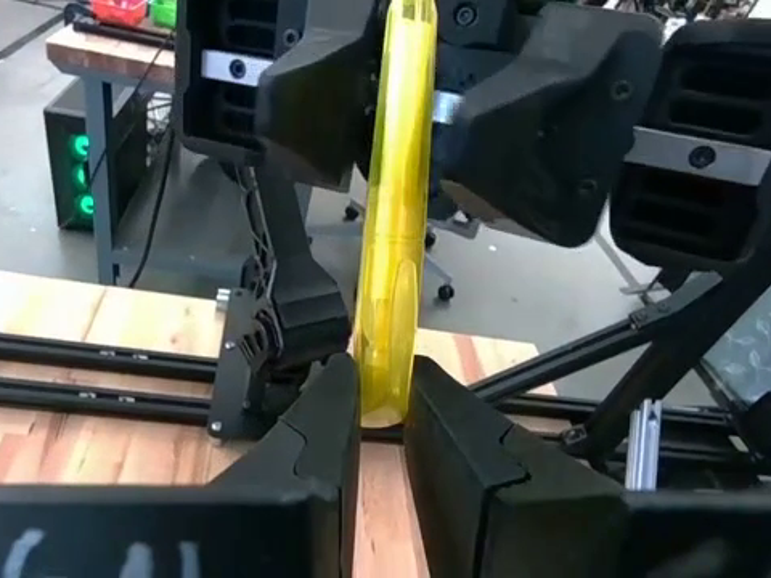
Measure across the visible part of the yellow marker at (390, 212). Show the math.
True size: about 1.1 cm
Endpoints: (364, 210), (427, 217)
Size in pixels = sqrt((427 - 364)^2 + (217 - 210)^2) = 63 px
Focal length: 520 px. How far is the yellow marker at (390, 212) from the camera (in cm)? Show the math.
Depth = focal length * true size / size in pixels = 520 * 1.1 / 63 = 9.1 cm
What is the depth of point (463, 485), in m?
0.071
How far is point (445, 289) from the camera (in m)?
1.876
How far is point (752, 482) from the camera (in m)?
0.615
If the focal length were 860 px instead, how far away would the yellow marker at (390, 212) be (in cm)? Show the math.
Depth = focal length * true size / size in pixels = 860 * 1.1 / 63 = 15.0 cm
